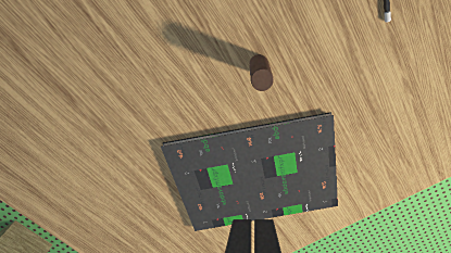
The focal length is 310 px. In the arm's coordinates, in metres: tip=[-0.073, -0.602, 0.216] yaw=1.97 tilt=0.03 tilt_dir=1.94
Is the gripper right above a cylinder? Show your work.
Cylinder: pixel (260, 73)
Spot straight below the gripper: (244, 53)
Offset right in the picture: about 0.016 m
Offset up in the picture: about -0.007 m
Picture right, in the arm's axes = (cos(yaw), sin(yaw)) = (cos(1.97), sin(1.97)) = (-0.389, 0.921)
Picture up, in the arm's axes = (-sin(yaw), cos(yaw)) = (-0.921, -0.389)
Move = offset right * picture right + offset up * picture up = 0.016 * (-0.389, 0.921) + (-0.007) * (-0.921, -0.389) = (0.000, 0.017) m
New position = tip + move = (-0.073, -0.602) + (0.000, 0.017) = (-0.073, -0.585) m
Distance to move = sqrt(0.000^2 + 0.017^2) = 0.017 m
Lined up (within 0.02 m)? 0.017 < 0.02, so yes
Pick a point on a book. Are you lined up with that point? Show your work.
Book: pixel (255, 171)
Spot straight below the gripper: (244, 53)
Offset right in the picture: about 0.015 m
Offset up in the picture: about -0.158 m
Picture right, in the arm's axes = (cos(yaw), sin(yaw)) = (cos(1.97), sin(1.97)) = (-0.389, 0.921)
Picture up, in the arm's axes = (-sin(yaw), cos(yaw)) = (-0.921, -0.389)
Move = offset right * picture right + offset up * picture up = 0.015 * (-0.389, 0.921) + (-0.158) * (-0.921, -0.389) = (0.140, 0.075) m
New position = tip + move = (-0.073, -0.602) + (0.140, 0.075) = (0.067, -0.527) m
Distance to move = sqrt(0.140^2 + 0.075^2) = 0.159 m
Lined up (within 0.02 m)? 0.159 >= 0.02, so no
